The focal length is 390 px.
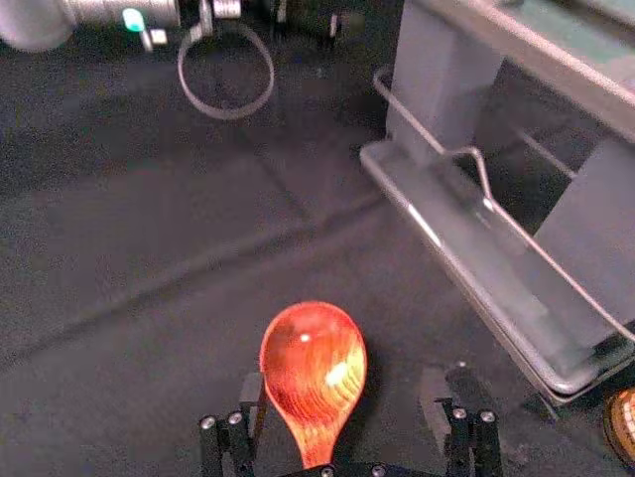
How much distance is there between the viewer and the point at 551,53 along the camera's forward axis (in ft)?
0.531

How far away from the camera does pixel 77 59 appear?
0.486 meters

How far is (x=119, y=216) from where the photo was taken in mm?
329

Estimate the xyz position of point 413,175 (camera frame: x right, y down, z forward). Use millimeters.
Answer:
(83, -55, 338)

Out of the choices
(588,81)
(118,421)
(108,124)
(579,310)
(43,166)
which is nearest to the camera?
(588,81)

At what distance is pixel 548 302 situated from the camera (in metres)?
0.227

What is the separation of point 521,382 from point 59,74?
572mm

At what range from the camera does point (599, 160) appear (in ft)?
0.538

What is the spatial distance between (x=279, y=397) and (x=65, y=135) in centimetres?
35.5

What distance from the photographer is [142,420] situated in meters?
0.230

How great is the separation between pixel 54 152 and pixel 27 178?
1.50 inches

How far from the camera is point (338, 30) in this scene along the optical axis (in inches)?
12.45

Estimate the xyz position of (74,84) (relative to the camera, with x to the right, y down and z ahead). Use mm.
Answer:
(-282, -180, 452)

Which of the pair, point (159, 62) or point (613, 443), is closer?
point (613, 443)

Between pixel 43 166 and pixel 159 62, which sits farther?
pixel 159 62

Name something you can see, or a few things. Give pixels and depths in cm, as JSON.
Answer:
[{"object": "spoon", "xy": [315, 361], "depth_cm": 23.5}]

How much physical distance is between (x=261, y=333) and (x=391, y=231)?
0.130 metres

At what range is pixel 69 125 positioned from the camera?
40.6 cm
